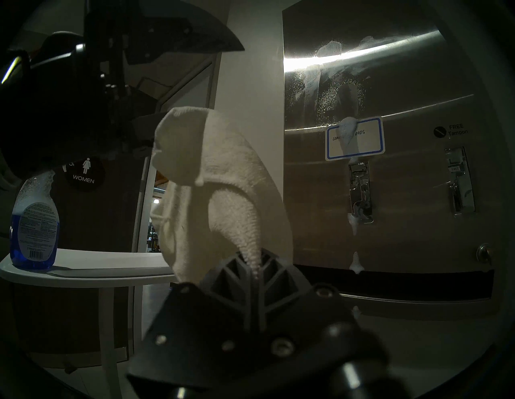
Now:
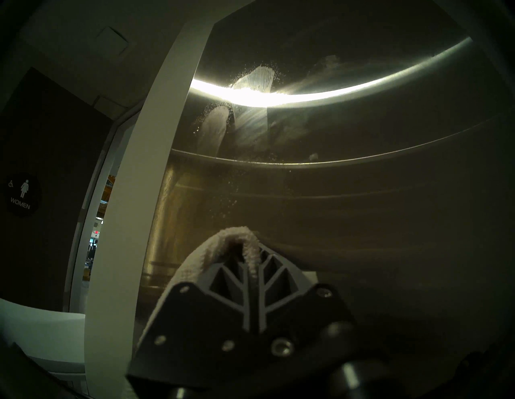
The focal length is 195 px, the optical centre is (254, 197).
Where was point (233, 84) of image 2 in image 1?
[318, 50]
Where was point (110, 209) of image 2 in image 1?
hidden
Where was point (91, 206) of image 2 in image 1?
[149, 176]
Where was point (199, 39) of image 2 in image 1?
[258, 19]
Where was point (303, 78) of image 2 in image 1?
[358, 47]
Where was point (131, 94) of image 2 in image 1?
[173, 73]
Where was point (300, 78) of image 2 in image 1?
[356, 47]
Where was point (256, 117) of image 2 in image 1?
[337, 65]
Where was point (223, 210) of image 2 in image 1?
[330, 105]
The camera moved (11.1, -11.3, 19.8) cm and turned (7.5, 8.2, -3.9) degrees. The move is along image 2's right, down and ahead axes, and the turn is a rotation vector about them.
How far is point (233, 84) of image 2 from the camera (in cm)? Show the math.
Same point in image 1: (318, 50)
Lens distortion: too large to triangulate
Depth by eye ≈ 19.5 cm
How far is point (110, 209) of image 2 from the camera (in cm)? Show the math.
Same point in image 1: hidden, so can't triangulate
Depth by eye ≈ 38.1 cm
